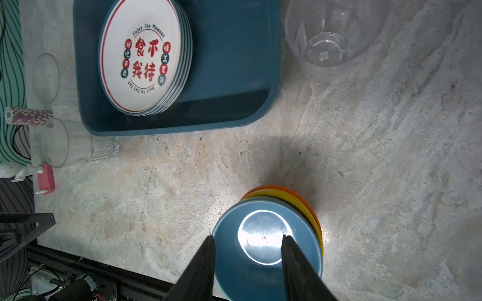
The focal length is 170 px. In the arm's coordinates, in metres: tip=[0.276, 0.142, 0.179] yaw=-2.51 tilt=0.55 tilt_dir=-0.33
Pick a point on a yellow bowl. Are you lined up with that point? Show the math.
Yellow bowl: at (275, 192)
Going straight down, the gripper lands at: (274, 196)
Offset right in the picture: about -0.001 m
Offset up in the picture: about 0.000 m
Picture right, in the arm's axes = (cos(yaw), sin(yaw)) = (cos(-2.51), sin(-2.51)) = (-0.807, -0.590)
Picture up, in the arm's axes = (-sin(yaw), cos(yaw)) = (0.590, -0.807)
Move = offset right * picture right + offset up * picture up = -0.001 * (-0.807, -0.590) + 0.000 * (0.590, -0.807) = (0.001, 0.001) m
Target = tip + move = (0.276, 0.142) + (0.001, 0.001) = (0.277, 0.143) m
Length of the move = sqrt(0.001^2 + 0.001^2) = 0.001 m
Lined up (within 0.02 m)? 0.001 < 0.02, so yes
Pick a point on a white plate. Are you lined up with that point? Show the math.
White plate: at (141, 22)
Going straight down, the gripper lands at: (274, 196)
Offset right in the picture: about -0.244 m
Offset up in the picture: about 0.254 m
Picture right, in the arm's axes = (cos(yaw), sin(yaw)) = (cos(-2.51), sin(-2.51)) = (-0.807, -0.590)
Picture up, in the arm's axes = (-sin(yaw), cos(yaw)) = (0.590, -0.807)
Move = offset right * picture right + offset up * picture up = -0.244 * (-0.807, -0.590) + 0.254 * (0.590, -0.807) = (0.347, -0.061) m
Target = tip + move = (0.276, 0.142) + (0.347, -0.061) = (0.623, 0.081) m
Length of the move = sqrt(0.347^2 + (-0.061)^2) = 0.352 m
Lined up (within 0.02 m)? 0.352 >= 0.02, so no
